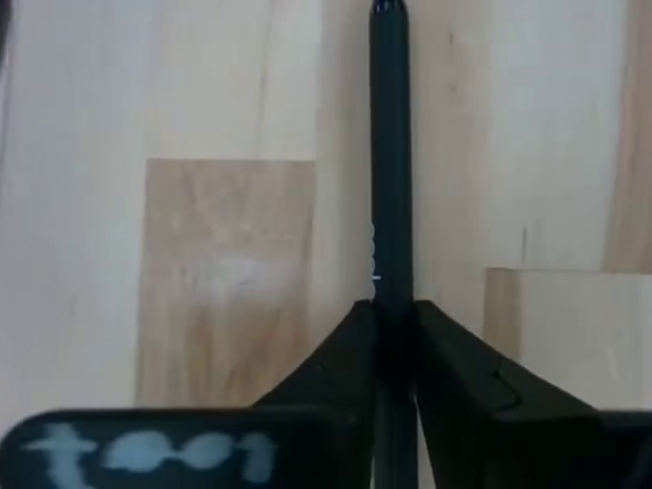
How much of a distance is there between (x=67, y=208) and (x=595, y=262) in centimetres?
12.3

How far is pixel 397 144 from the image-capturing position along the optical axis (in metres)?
0.09

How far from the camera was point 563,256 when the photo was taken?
0.291 ft

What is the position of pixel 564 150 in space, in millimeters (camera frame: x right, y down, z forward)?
(51, -20, 90)

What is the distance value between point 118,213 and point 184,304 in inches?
1.06

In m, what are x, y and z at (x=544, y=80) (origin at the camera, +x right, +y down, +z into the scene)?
(0.047, -0.035, 0.090)

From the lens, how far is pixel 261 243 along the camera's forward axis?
0.336 feet

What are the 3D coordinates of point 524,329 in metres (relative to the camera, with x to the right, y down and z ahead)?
(0.042, 0.018, 0.090)

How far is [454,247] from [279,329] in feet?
0.14

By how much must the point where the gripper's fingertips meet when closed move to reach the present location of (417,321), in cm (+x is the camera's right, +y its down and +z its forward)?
(0.1, -0.4, -1.6)

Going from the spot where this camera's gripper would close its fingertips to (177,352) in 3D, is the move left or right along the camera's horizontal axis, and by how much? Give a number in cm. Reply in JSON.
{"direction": "left", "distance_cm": 5.3}

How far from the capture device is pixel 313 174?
99 millimetres

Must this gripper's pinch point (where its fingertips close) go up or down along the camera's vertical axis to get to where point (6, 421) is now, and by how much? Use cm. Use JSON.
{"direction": "down", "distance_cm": 2.5}

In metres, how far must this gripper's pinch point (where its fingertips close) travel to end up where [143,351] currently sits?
0.06

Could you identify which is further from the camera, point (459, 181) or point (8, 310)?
point (8, 310)

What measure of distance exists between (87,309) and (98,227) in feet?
0.07

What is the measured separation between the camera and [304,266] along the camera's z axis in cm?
10.0

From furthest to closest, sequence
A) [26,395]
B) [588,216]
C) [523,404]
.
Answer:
[26,395], [588,216], [523,404]

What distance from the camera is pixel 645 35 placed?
87 millimetres

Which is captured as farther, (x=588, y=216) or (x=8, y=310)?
(x=8, y=310)

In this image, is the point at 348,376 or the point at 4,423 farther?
the point at 4,423

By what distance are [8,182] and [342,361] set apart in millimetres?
97

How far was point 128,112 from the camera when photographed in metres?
0.11

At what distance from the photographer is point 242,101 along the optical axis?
0.10m

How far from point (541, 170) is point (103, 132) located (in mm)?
101

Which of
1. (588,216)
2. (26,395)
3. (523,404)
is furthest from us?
(26,395)

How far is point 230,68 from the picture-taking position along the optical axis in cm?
10.3
